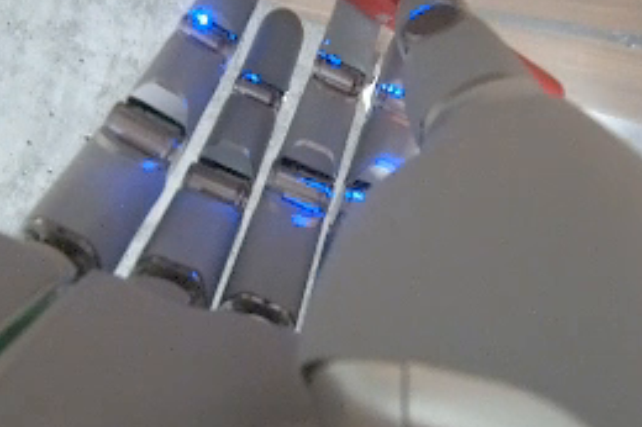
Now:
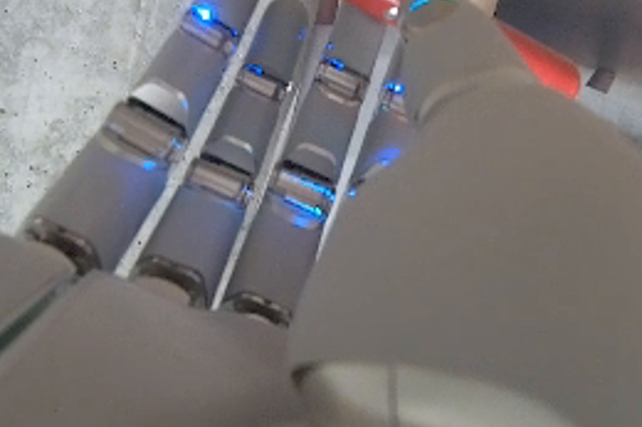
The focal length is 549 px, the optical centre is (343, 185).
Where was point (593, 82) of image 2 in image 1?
out of view
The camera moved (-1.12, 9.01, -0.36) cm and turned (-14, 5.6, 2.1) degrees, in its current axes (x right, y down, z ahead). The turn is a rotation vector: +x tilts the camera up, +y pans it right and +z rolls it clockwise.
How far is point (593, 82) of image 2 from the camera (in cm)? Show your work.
Same point in image 1: out of view, so can't triangulate
Estimated depth ≈ 49.6 cm
